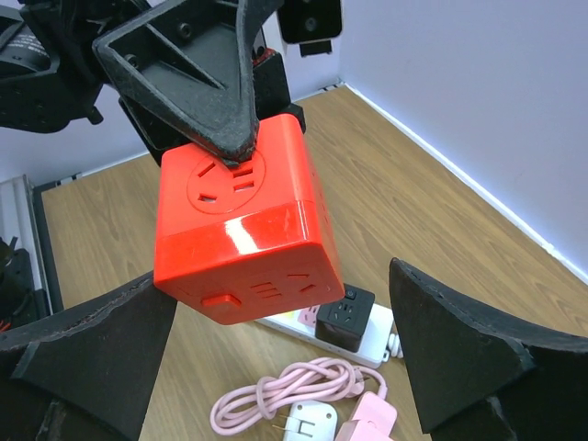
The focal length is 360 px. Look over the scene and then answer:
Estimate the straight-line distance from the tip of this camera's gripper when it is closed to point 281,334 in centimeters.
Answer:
38.2

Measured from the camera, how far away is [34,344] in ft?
0.24

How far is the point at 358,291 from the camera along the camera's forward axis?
0.45 m

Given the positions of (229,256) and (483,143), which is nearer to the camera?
(229,256)

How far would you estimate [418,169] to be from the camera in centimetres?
71.0

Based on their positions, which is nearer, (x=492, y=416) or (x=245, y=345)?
(x=492, y=416)

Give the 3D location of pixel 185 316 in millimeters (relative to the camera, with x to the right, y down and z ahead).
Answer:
(-160, 135, 523)

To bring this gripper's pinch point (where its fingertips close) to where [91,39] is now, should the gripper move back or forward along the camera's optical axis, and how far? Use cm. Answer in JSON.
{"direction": "forward", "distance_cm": 9.4}

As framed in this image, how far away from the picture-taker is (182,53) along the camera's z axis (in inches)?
6.05

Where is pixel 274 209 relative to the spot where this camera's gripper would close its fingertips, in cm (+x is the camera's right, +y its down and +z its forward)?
(-0.2, -2.4, -2.7)

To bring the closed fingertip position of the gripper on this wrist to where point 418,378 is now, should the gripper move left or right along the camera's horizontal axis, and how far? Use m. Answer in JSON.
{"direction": "right", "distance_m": 0.044}

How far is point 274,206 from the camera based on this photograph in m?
0.12

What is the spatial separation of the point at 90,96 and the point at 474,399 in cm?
28.6

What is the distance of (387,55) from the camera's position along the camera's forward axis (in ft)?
2.49

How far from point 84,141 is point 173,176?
0.70 m

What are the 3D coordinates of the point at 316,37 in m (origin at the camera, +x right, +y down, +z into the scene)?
(0.014, -0.126, 0.245)

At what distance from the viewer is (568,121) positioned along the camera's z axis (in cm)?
50.5

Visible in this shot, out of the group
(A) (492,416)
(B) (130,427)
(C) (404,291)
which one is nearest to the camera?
(A) (492,416)

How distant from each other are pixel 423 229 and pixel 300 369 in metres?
0.32

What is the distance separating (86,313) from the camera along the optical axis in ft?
0.31

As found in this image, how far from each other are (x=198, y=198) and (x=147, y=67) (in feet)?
0.23

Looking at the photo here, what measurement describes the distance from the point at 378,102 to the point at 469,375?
0.84 meters

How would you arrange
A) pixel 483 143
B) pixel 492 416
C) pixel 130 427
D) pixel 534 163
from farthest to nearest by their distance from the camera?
pixel 483 143
pixel 534 163
pixel 130 427
pixel 492 416

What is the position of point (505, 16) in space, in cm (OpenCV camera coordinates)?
(30.4, -29.8, 51.9)

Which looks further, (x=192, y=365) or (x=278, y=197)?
(x=192, y=365)

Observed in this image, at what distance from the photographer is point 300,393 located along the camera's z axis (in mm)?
439

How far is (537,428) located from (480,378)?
1.5cm
